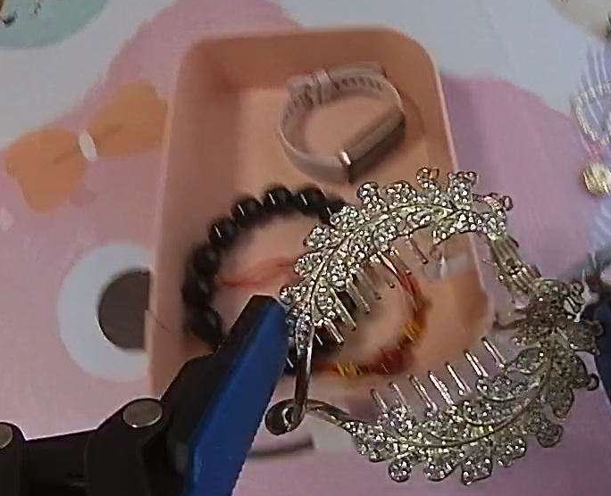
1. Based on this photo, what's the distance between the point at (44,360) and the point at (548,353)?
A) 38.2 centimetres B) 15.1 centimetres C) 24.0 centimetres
C
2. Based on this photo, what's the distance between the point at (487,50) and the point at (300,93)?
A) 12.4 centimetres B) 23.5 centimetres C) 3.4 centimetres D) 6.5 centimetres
A
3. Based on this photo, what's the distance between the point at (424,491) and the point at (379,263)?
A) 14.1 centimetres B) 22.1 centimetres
A
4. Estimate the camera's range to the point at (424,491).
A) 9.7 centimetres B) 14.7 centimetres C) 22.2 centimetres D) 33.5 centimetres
C
